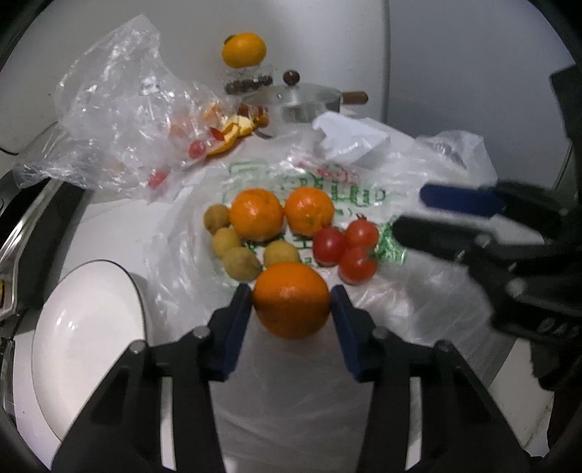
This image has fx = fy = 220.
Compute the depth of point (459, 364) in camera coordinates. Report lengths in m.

Measured from the camera, point (459, 364) is 0.050 metres away.

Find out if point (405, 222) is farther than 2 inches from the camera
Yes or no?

Yes

